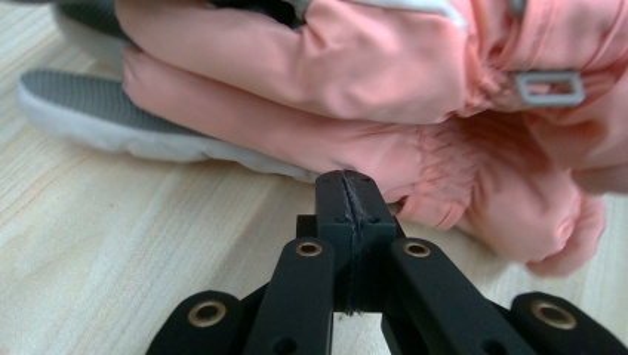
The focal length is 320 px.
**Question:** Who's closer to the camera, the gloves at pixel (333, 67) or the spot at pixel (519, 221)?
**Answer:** The closer one is the gloves at pixel (333, 67).

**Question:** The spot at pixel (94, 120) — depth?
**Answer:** 0.118 m from the camera.

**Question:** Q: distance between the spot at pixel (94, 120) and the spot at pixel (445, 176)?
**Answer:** Somewhere around 0.136 m.

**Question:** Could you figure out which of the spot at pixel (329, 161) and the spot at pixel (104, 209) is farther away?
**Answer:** Looks like the spot at pixel (104, 209).

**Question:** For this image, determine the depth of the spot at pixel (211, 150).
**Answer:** 0.124 m or so.

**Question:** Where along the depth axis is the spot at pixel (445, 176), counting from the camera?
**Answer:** 0.128 m or so.

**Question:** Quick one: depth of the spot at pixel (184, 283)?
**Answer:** 0.116 m from the camera.

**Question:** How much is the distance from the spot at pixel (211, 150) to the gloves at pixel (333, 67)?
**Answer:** The distance is about 0.060 m.

